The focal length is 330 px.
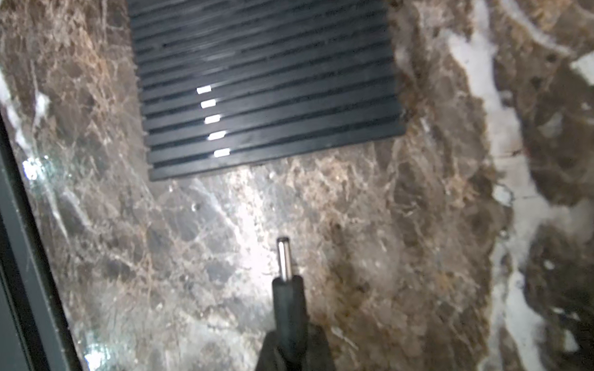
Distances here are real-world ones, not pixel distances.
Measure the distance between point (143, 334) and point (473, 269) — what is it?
114 mm

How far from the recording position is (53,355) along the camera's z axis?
13.0 centimetres

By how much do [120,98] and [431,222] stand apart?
11.2cm

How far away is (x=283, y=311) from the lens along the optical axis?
82mm

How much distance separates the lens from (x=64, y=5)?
0.382ft

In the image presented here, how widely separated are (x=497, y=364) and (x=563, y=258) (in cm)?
3.4

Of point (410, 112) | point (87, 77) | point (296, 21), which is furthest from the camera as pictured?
point (87, 77)

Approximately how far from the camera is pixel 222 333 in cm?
11.7

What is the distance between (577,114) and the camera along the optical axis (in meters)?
0.089

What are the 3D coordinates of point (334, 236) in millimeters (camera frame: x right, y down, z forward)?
(12, 15, 105)

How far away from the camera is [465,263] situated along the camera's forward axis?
99 mm

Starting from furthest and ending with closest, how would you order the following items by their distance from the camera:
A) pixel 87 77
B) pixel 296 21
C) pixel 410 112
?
pixel 87 77, pixel 410 112, pixel 296 21

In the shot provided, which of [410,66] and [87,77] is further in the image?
[87,77]

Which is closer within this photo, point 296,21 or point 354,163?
point 296,21

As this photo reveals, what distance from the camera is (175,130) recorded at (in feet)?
0.284

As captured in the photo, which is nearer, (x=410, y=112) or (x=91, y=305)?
(x=410, y=112)

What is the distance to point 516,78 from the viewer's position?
90 mm

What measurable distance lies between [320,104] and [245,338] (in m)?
0.080

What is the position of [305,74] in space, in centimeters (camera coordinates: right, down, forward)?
(0.2, -2.5, 7.7)

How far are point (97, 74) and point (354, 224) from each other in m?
0.104

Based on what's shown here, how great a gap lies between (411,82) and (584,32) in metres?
0.046

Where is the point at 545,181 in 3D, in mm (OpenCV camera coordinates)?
(69, -1, 92)

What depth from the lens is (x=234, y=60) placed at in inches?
3.18
